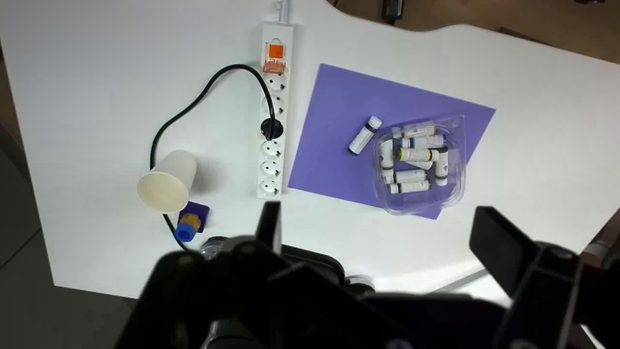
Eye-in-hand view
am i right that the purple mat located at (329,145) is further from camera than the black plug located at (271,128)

yes

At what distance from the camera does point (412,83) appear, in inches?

24.3 inches

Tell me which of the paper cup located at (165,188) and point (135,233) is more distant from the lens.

point (135,233)

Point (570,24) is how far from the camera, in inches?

49.5 inches

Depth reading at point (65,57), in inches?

23.5 inches

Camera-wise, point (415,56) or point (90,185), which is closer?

point (415,56)

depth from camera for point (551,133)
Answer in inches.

26.1 inches

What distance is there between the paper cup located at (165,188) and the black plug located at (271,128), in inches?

8.0 inches

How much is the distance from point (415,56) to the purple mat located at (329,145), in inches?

8.5 inches

